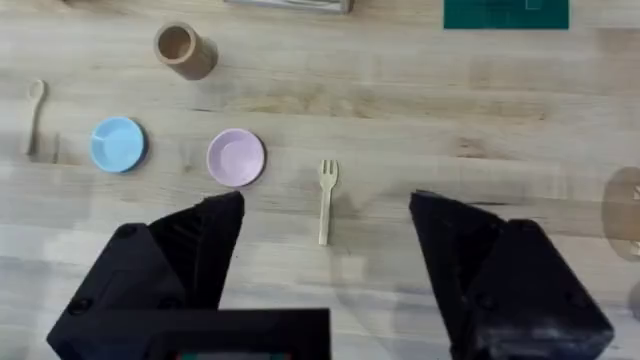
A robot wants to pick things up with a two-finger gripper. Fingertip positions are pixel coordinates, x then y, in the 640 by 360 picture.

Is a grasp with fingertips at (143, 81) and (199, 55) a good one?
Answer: No

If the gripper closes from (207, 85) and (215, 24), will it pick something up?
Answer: No

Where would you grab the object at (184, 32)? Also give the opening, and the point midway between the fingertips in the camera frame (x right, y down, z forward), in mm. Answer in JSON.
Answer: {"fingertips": [[166, 75], [206, 32]], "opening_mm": 80, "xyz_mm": [-187, -164, 496]}

